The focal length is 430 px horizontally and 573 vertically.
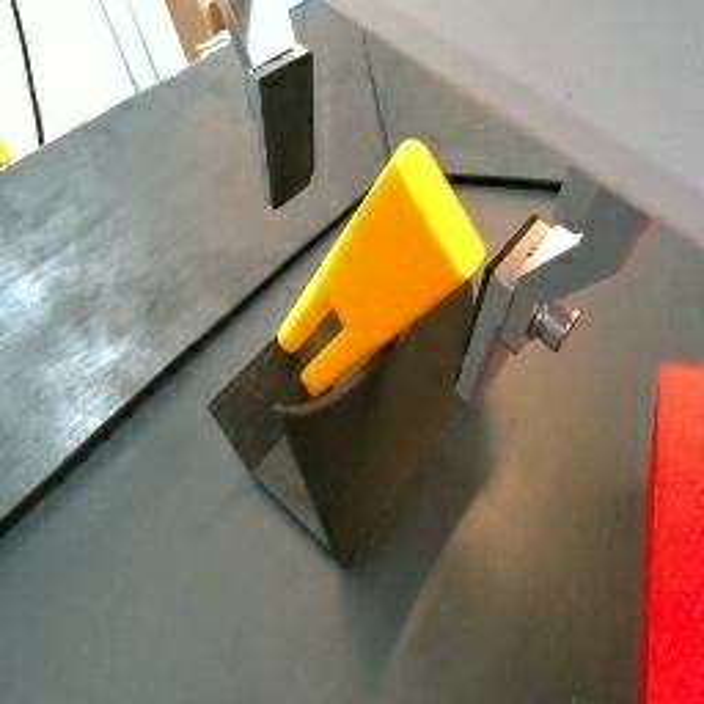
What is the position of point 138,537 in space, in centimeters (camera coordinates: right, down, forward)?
(-12.3, 8.2, 25.6)

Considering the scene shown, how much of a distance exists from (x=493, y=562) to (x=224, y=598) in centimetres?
12.8

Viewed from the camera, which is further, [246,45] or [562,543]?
[562,543]

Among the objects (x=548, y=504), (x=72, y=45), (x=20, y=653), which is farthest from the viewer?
(x=72, y=45)

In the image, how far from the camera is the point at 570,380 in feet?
0.739

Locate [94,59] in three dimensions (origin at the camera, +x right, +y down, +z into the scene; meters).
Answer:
(-0.279, -0.249, 0.478)

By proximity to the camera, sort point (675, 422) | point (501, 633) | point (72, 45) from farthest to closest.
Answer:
point (72, 45)
point (501, 633)
point (675, 422)

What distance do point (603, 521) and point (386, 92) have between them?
0.430 meters

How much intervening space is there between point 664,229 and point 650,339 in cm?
9.1

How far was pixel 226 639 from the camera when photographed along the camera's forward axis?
19.6cm

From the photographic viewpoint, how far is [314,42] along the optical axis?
51.2 centimetres

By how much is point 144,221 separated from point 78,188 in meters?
0.060

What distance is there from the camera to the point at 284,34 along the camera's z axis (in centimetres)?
14.4

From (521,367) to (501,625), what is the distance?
115mm

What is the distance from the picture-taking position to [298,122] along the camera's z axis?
0.157 metres

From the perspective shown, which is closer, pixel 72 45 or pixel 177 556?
pixel 177 556

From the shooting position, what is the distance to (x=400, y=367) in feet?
0.655

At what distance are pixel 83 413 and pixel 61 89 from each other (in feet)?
1.025

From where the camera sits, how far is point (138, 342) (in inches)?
13.96

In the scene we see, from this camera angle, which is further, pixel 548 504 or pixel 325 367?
pixel 325 367

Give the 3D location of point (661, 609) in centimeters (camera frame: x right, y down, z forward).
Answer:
(7.7, 4.7, 10.4)

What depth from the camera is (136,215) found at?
15.21 inches

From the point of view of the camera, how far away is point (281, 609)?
196mm
